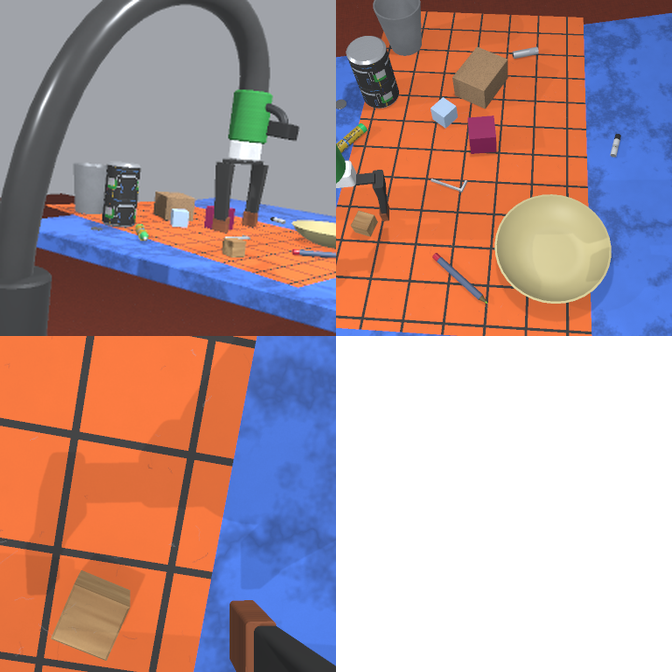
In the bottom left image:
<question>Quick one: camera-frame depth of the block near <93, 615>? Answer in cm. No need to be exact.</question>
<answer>17</answer>
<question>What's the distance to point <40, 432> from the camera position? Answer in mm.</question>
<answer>190</answer>
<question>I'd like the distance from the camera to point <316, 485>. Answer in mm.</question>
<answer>205</answer>
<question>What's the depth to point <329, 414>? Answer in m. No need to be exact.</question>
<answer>0.20</answer>
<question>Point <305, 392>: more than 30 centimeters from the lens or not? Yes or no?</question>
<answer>no</answer>
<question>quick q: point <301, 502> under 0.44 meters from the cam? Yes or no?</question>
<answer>yes</answer>
